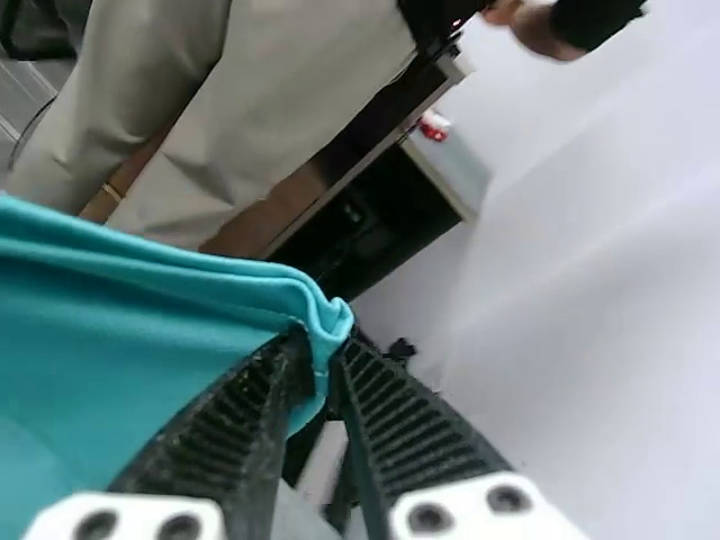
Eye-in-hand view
<question>Depth ordering question: pixel (676, 390) in front of pixel (599, 87) relative to the camera?</question>
<answer>Yes.</answer>
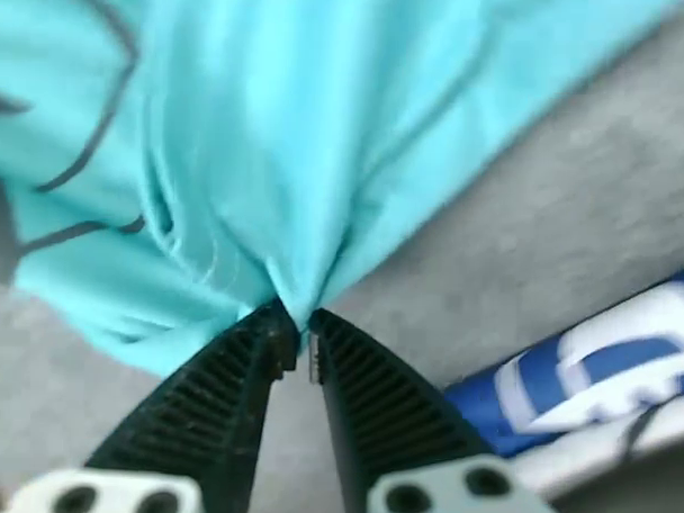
<question>Depth ordering question: pixel (89, 437) in front of pixel (658, 53) relative to the camera?</question>
<answer>No.</answer>
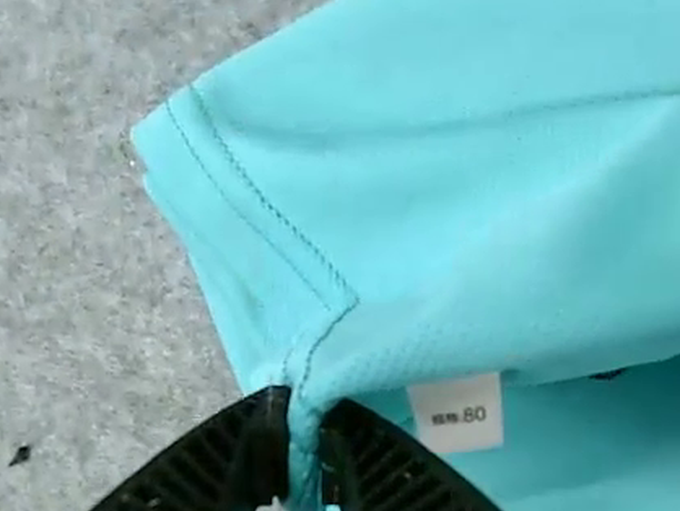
<question>Depth ordering question: pixel (186, 493) in front of pixel (20, 282) relative to the camera?</question>
<answer>Yes.</answer>
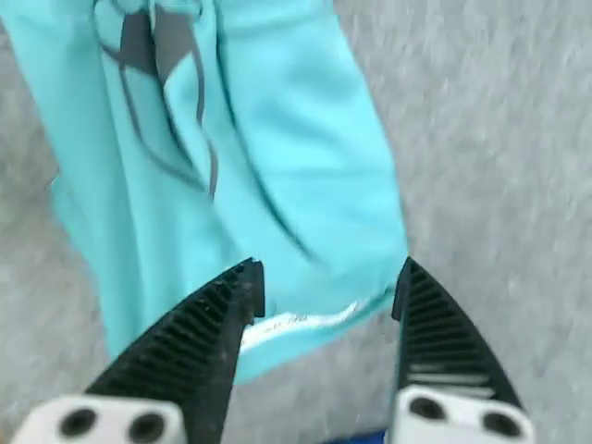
<question>Depth ordering question: pixel (315, 335) in front of pixel (197, 264) relative to the camera?</question>
<answer>No.</answer>
